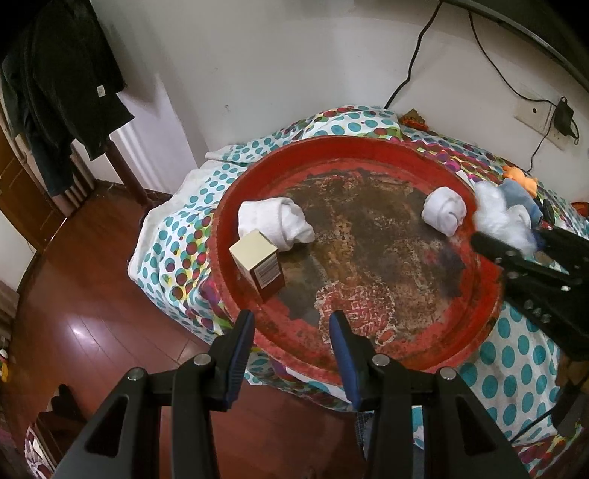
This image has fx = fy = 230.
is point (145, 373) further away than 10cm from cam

No.

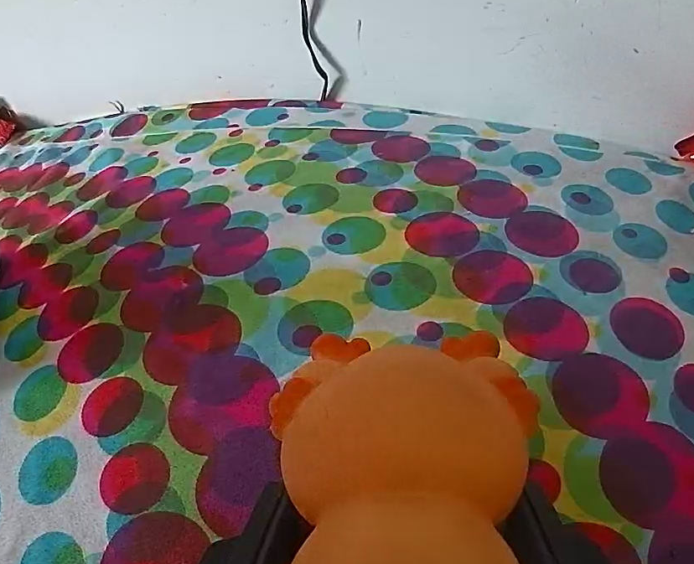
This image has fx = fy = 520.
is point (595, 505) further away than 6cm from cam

Yes.

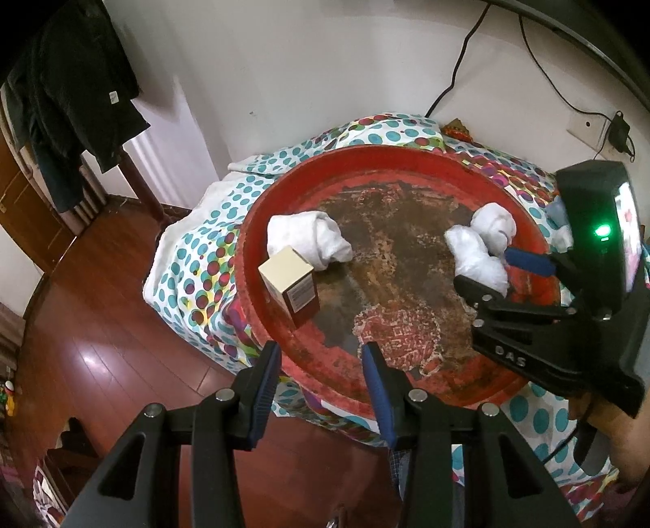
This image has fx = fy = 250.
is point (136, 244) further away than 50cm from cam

Yes.

